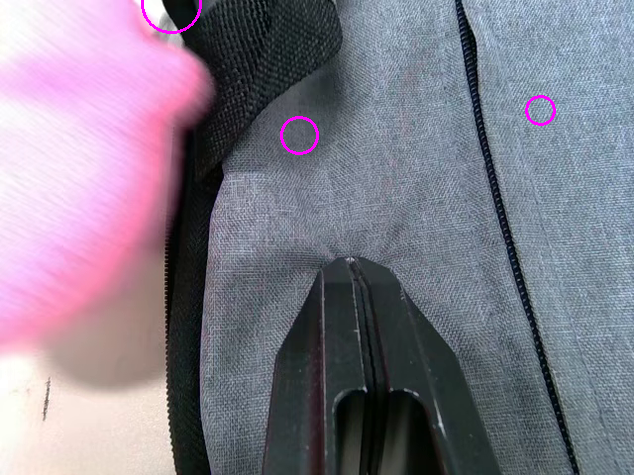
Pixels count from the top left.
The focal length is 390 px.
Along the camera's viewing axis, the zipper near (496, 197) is ninety-eight millimetres out.
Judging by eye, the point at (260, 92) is ninety-three millimetres from the camera.
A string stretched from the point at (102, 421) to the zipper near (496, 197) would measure one hundred twenty-four millimetres.
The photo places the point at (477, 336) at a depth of ninety millimetres.
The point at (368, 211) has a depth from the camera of one hundred two millimetres.
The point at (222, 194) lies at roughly ninety-nine millimetres from the camera.
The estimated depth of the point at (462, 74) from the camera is one hundred five millimetres.
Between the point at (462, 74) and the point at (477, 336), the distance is sixty-nine millimetres.
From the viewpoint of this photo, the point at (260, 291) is ninety-seven millimetres away.
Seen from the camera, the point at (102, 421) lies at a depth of one hundred nine millimetres.
